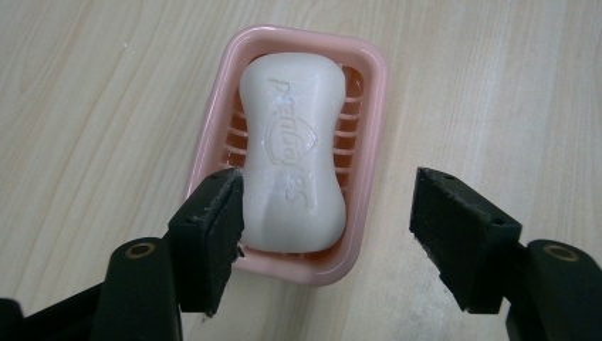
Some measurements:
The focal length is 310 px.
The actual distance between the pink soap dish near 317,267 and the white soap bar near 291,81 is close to 3.3 inches.
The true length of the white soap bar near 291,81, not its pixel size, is 3.5 inches.
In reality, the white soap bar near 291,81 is 1.4 inches wide.
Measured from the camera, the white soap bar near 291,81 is 5.3 inches away.
